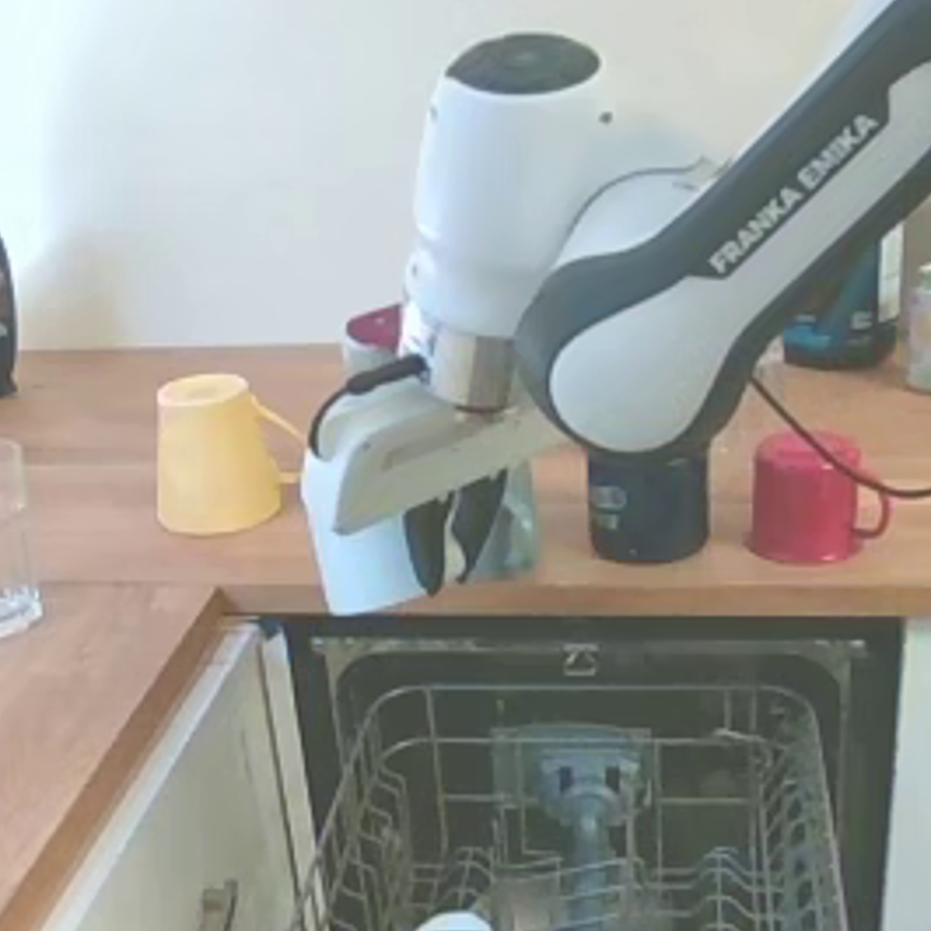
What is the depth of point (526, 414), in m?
0.80
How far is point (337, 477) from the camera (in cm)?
73.4
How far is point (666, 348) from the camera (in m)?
0.58
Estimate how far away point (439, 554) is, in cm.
84.6
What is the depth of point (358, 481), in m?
0.74
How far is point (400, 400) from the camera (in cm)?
73.1
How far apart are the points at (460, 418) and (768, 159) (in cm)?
27.2
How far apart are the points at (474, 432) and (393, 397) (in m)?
0.06
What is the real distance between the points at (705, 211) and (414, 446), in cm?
25.0
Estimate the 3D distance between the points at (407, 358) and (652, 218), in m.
0.17
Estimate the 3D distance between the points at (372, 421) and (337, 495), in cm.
4.8
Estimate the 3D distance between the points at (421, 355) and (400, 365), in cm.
1.3
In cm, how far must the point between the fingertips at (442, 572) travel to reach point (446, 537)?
5.0
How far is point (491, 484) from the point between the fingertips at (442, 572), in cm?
8.0
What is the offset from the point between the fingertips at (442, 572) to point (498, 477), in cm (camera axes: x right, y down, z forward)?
3.4, -5.9, -5.0
